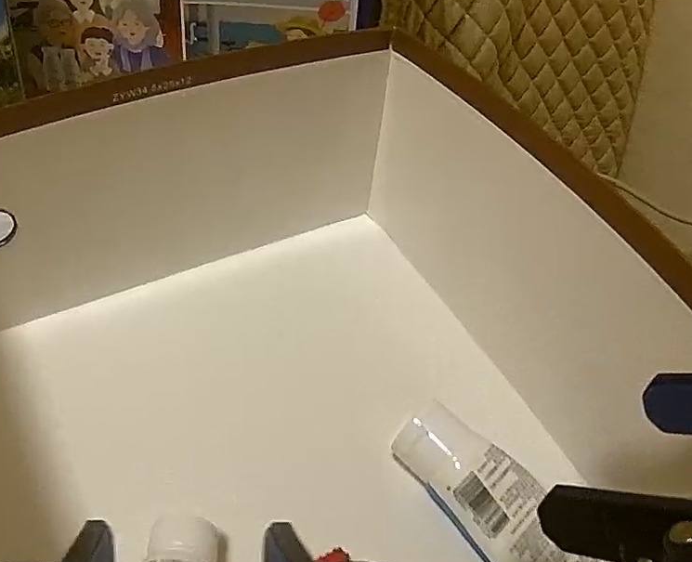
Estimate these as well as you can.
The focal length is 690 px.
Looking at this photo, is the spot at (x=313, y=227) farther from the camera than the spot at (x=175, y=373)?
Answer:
Yes
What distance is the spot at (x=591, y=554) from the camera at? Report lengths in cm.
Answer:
The depth is 15.5 centimetres.
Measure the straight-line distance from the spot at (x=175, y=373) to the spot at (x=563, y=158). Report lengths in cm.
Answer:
Approximately 18.9 centimetres.
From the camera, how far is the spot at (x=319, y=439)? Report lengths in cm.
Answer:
I'd estimate 28.6 centimetres.
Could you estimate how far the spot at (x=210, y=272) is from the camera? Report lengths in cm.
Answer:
It's 34.4 centimetres away.
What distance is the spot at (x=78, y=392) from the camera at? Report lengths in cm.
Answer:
The depth is 28.4 centimetres.
